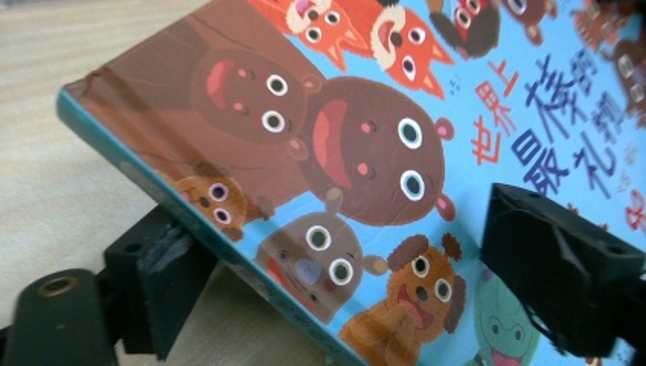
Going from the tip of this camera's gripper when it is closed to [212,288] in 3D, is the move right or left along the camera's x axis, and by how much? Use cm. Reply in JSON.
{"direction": "left", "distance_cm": 4.6}

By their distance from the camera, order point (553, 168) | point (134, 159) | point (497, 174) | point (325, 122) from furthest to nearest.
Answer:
point (553, 168)
point (497, 174)
point (325, 122)
point (134, 159)

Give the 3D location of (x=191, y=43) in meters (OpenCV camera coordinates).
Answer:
(-0.028, -0.030, 0.070)

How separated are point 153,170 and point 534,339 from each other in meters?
0.114

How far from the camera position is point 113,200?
109 mm

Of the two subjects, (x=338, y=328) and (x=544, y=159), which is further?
(x=544, y=159)

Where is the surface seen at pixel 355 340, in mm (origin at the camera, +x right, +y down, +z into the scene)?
(8, 38, 79)

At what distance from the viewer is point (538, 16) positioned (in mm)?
145

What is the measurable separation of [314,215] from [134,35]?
0.135m

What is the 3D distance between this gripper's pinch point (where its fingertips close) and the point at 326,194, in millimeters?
37

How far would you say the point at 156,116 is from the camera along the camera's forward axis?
0.063 meters

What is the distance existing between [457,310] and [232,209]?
6.5 cm

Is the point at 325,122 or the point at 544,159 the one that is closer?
the point at 325,122

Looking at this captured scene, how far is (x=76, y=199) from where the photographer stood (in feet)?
0.341

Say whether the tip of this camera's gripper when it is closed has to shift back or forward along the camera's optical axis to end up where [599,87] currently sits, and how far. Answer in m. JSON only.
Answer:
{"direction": "forward", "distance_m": 0.047}

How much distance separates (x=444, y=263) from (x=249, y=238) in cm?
5.4

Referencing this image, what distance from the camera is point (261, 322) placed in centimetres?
10.9

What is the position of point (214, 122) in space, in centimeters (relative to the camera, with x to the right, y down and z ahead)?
(-2.3, -1.3, 6.9)

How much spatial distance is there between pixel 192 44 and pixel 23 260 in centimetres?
7.8

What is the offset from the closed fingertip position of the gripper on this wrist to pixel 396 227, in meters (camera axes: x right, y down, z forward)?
(0.009, 0.004, -0.029)

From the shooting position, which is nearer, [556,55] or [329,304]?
[329,304]

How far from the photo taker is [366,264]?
78 millimetres

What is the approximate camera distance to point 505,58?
0.416 feet

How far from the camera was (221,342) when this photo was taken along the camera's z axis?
10.2 cm

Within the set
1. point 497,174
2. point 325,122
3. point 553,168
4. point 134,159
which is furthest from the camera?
point 553,168

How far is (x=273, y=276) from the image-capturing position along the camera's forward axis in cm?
6.8
